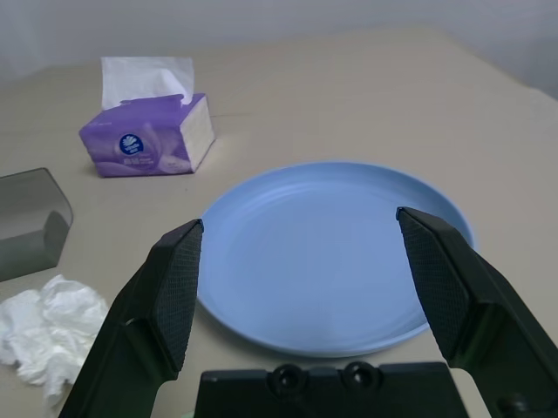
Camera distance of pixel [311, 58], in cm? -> 75.0 centimetres
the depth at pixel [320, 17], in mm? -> 864 millimetres
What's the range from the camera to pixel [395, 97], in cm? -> 50.7 centimetres
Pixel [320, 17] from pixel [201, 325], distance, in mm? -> 869 millimetres
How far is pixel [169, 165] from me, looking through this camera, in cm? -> 37.9 centimetres
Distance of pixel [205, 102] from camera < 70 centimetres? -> yep
